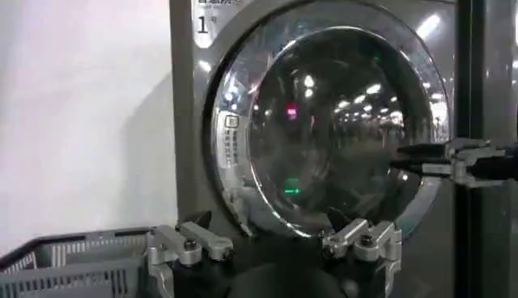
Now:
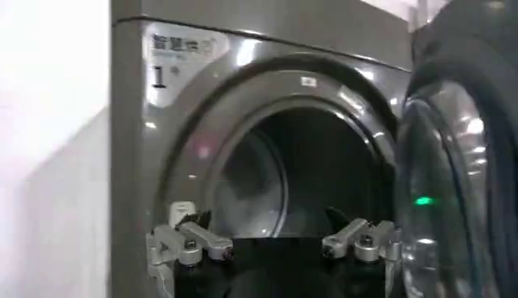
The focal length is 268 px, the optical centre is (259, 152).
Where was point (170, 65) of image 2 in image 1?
[209, 15]
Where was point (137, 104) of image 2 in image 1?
[189, 46]
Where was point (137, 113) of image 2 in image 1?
[188, 53]
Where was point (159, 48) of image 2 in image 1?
[201, 2]
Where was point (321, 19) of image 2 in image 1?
out of view
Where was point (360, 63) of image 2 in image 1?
out of view
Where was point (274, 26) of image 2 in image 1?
out of view
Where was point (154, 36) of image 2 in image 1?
out of view
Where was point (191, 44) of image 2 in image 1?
out of view
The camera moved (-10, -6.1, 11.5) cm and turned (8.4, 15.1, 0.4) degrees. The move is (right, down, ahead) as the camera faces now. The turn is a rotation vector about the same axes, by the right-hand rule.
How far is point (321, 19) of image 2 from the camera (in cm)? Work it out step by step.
Same point in image 1: out of view, so can't triangulate
Depth by eye ≈ 50.3 cm
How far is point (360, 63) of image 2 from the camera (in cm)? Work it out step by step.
Same point in image 1: out of view, so can't triangulate
Depth by eye ≈ 54.3 cm
